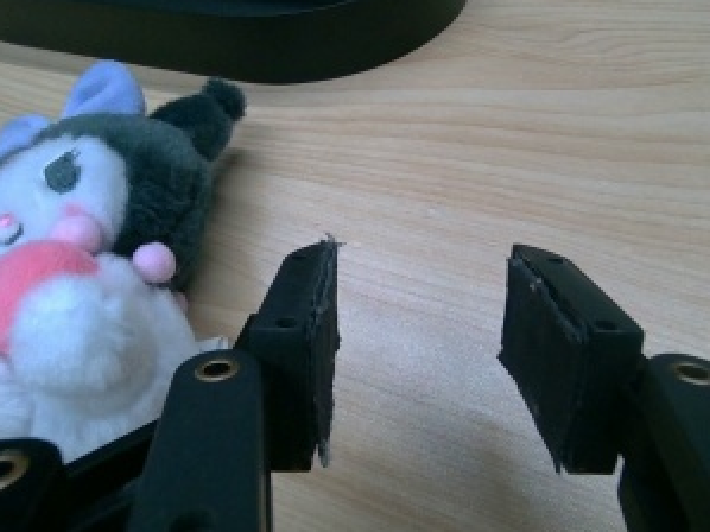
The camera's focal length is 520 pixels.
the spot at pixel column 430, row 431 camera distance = 122 millimeters
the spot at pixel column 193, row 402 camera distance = 64 millimeters
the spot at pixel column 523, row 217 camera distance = 156 millimeters
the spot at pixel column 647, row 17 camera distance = 207 millimeters
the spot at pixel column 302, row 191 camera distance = 177 millimeters
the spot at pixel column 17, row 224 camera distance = 122 millimeters
